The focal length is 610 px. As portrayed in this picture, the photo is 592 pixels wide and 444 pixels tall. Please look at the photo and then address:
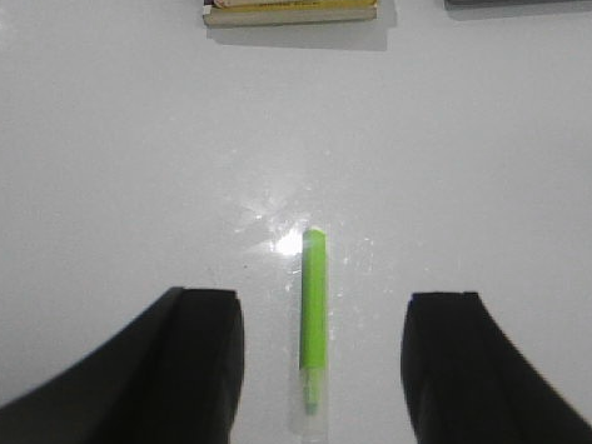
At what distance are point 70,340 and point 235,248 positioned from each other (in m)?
0.118

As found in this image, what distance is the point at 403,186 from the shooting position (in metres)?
0.439

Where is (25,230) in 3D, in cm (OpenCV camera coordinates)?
(-19.1, 0.6, 44.7)

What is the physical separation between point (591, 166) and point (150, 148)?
328mm

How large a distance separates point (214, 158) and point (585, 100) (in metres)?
0.290

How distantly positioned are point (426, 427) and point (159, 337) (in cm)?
4.4

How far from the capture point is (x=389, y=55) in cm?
51.1

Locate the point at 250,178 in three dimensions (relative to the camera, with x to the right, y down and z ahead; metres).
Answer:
(-0.033, -0.033, 0.455)

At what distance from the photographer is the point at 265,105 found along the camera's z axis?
0.493 meters

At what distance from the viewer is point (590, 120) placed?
1.497ft

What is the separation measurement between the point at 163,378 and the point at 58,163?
1.388ft

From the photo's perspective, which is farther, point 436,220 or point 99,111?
point 99,111

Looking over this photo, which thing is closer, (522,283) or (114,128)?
(522,283)

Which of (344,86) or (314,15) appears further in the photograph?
(314,15)

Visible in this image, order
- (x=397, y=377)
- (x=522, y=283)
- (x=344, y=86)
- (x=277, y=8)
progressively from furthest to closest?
1. (x=277, y=8)
2. (x=344, y=86)
3. (x=522, y=283)
4. (x=397, y=377)

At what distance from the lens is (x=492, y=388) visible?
3.45 inches

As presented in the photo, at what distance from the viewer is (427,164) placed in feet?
1.469

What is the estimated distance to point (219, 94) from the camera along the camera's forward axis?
0.503 m

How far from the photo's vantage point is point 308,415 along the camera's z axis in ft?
1.182

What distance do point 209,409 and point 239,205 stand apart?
0.358m

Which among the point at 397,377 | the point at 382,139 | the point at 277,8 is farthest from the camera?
the point at 277,8

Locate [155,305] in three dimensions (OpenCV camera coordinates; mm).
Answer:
(-24, 15, 110)

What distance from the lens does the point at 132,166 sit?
470mm
